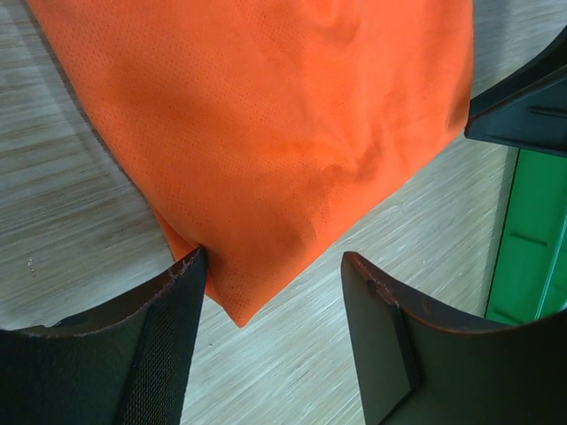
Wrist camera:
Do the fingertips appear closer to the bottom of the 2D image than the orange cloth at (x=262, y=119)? yes
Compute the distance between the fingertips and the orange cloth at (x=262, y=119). 59 mm
